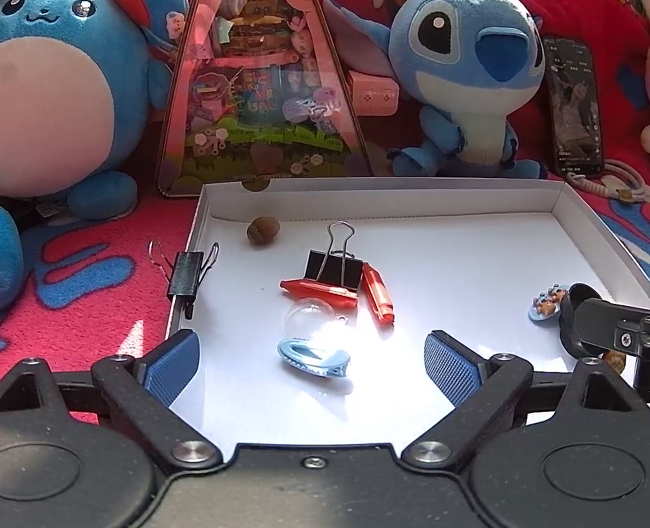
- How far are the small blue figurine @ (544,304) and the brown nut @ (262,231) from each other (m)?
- approx. 0.191 m
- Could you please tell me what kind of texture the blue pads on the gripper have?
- The blue pads have a fine, grid-like texture.
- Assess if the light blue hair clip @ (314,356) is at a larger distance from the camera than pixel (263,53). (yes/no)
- no
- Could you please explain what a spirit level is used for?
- A spirit level is used to check whether a surface is perfectly horizontal or vertical.
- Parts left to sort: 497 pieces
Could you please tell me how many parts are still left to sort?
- There are 497 pieces left to sort.
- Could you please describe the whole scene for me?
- A black gripper with two blue pads reaches toward a shallow white tray holding small items, including a binder clip, red pieces, a clear ball and a round brown object. Blue plush toys, a colorful picture in a pink frame and a phone sit behind it on a red and blue fabric.
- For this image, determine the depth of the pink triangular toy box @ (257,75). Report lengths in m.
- approx. 0.276 m
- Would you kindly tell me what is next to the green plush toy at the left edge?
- That plush toy is blue, not green.
